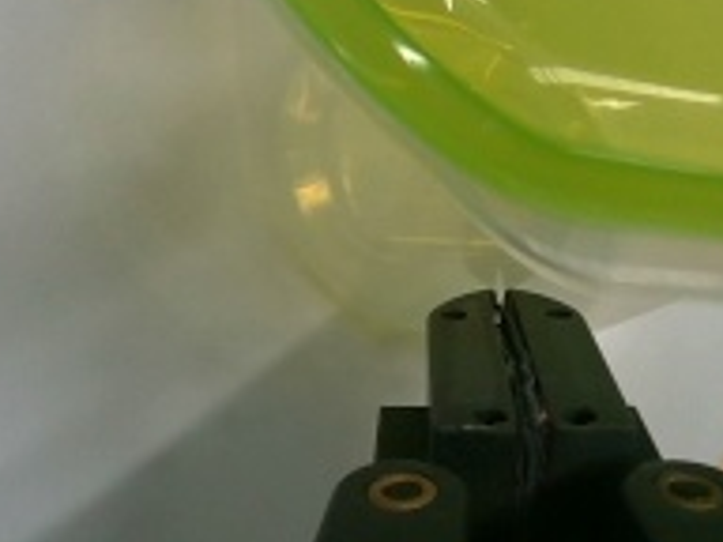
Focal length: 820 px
Let me know whether the surface at 276,43 is farther from the camera than 3.2 inches.
=> yes
Let me know whether the surface at 536,404 is farther from the camera than 6 inches.
=> no
Let me know whether the surface at 491,464 is farther from the camera than 2 inches.
=> yes
Let me know whether the surface at 58,5 is farther from the camera than 7.2 inches.
=> no
Let me know whether the surface at 137,494 is farther from the camera than 3 inches.
=> yes
Let me know whether the surface at 653,393 is farther from the camera than 10 inches.
=> no
how far away is the surface at 96,47 from the camera in this shot
Measure in inches. Leave out the unit.
=> 5.6
In the actual world, the surface at 653,393 is how far from the surface at 491,464 in inches? Leave out the unit.
=> 2.8
